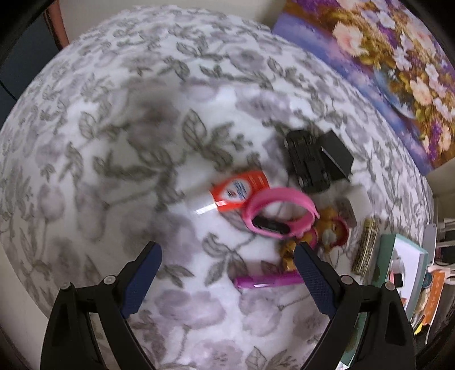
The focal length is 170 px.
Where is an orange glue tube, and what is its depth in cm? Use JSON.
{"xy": [231, 194], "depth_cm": 14.8}
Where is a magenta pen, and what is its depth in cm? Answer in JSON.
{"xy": [293, 278], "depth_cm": 14.6}
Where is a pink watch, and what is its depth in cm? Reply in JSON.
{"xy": [261, 225], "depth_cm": 15.2}
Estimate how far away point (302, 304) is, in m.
0.157
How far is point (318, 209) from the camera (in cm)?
18.0
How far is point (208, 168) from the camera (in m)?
0.169
